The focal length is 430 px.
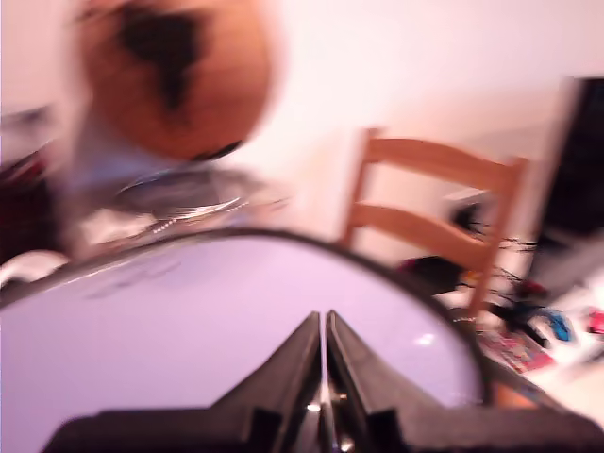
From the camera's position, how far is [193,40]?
1.412 feet

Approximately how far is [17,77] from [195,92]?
9.64 inches

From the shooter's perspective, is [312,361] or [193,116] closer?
[312,361]

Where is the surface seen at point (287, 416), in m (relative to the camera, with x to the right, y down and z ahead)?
(-0.003, 0.035, 0.077)

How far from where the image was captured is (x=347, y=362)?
0.095 meters

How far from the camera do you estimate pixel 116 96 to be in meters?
0.479

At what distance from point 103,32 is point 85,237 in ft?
0.713

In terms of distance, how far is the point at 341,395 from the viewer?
9.9 cm

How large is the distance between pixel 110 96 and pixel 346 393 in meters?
0.488

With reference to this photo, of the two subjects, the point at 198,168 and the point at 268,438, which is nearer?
the point at 268,438

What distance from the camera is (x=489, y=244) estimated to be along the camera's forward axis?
27.03 inches

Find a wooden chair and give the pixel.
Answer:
[428, 213]

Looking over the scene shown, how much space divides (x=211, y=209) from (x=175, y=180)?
6.0 cm

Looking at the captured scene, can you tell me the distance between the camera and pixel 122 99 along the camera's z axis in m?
0.478

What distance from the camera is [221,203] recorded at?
549 mm

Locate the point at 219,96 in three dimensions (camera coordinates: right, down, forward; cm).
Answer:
(-9.4, -14.1, 46.9)

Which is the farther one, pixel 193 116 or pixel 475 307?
pixel 475 307

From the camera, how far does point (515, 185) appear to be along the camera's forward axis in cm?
65.1
